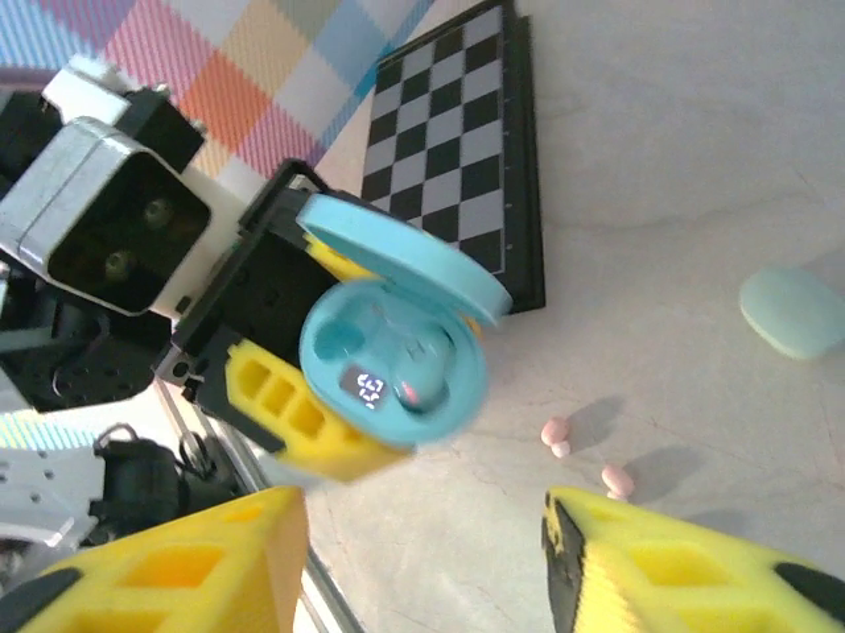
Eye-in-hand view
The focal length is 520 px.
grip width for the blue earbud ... 1.4 centimeters
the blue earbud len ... 2.2 centimeters
